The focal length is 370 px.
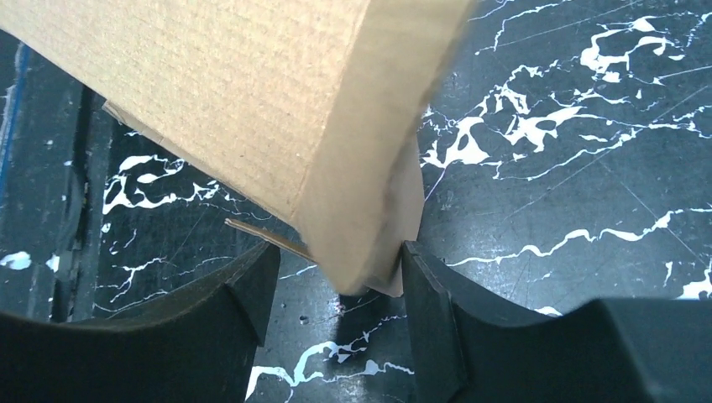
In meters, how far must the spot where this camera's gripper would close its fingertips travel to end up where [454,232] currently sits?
0.070

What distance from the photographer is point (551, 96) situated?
0.193 m

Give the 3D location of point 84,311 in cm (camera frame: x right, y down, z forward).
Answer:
(-17.7, 6.9, 23.4)

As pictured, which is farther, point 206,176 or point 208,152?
point 206,176

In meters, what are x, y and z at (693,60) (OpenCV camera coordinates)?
(0.168, -0.072, 0.181)

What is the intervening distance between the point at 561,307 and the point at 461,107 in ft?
0.374

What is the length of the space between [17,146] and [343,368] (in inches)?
12.23

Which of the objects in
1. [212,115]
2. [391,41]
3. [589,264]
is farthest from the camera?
[589,264]

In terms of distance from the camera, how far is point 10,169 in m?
0.281

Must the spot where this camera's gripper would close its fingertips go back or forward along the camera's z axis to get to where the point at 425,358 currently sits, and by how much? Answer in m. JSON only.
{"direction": "back", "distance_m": 0.049}

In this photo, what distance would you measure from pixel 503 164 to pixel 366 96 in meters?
0.132

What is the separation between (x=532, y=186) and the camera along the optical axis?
0.184 metres

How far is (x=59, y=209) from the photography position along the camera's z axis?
26.2 centimetres

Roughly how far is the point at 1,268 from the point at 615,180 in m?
0.393

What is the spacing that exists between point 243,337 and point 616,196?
0.581 ft

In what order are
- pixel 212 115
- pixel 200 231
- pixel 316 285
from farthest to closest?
pixel 200 231 → pixel 316 285 → pixel 212 115

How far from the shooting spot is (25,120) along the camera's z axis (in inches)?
11.49

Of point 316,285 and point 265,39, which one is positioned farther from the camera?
point 316,285

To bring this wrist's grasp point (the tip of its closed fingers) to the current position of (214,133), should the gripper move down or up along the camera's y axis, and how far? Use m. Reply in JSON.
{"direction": "up", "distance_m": 0.037}

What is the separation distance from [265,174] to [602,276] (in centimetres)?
16.0

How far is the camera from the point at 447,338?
0.077 metres

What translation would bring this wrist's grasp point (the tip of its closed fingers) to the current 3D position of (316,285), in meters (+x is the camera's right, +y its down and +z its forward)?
(-0.014, 0.026, 0.049)

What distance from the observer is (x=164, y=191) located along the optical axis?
0.239 metres

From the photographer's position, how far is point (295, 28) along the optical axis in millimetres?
85

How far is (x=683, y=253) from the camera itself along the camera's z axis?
16.1 cm

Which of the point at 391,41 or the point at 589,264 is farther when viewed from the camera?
the point at 589,264

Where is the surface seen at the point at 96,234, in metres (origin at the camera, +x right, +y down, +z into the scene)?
(-0.178, 0.020, 0.248)
